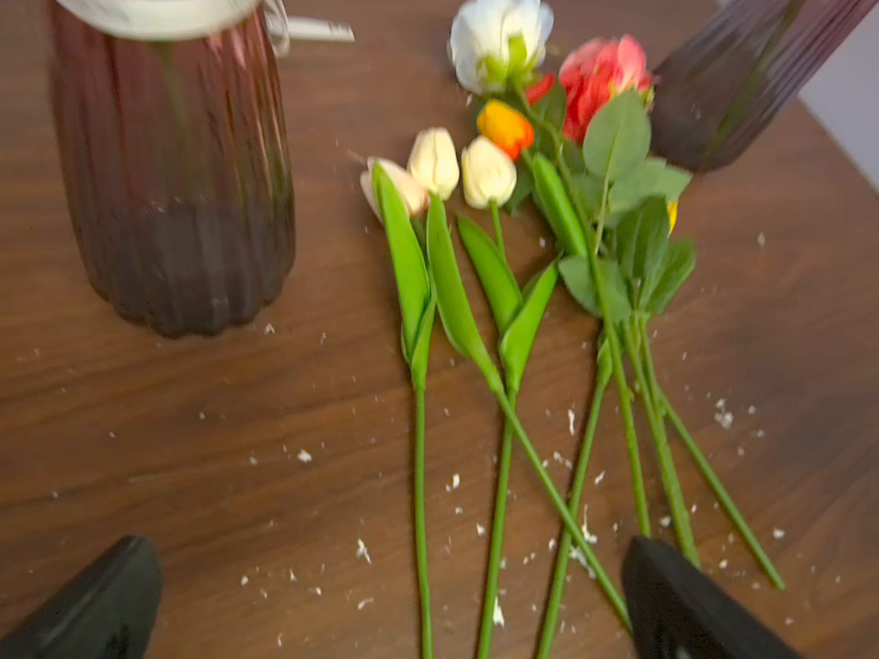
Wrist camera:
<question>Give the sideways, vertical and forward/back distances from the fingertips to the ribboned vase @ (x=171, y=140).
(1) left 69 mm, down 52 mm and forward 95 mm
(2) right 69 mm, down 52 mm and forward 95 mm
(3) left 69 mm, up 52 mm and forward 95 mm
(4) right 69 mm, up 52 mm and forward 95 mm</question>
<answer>3</answer>
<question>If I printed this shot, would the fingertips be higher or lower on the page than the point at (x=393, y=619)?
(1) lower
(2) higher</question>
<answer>2</answer>
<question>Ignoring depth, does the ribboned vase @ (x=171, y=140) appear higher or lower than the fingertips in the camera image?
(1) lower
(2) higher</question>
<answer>2</answer>
